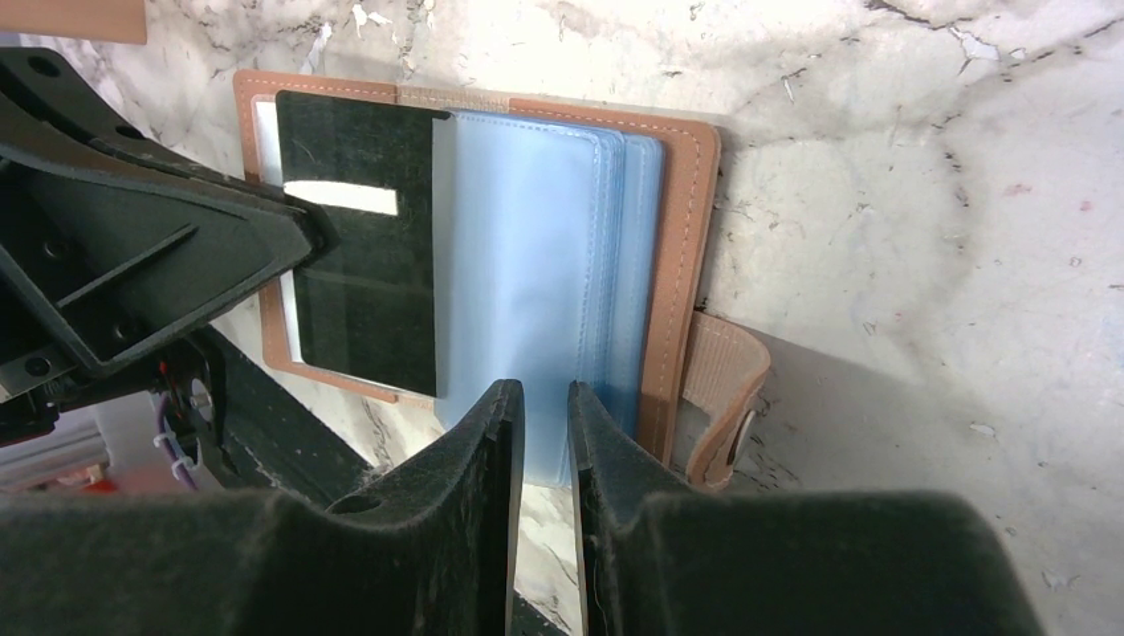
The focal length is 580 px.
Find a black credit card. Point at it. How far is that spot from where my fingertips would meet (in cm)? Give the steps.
Where the fingertips would meet: at (545, 394), depth ≈ 14.9 cm
Black credit card: at (365, 266), depth ≈ 17.0 cm
Forward = object depth − fingertip depth = 17.0 − 14.9 = 2.1 cm
Right of the fingertips ≈ -5.4 cm
Down from the fingertips ≈ -3.5 cm
Total distance = √(forward² + right² + down²) = √(2.1² + (-5.4)² + (-3.5)²) = 6.8 cm
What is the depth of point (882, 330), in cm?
10.7
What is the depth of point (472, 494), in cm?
8.0
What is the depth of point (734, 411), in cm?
12.2
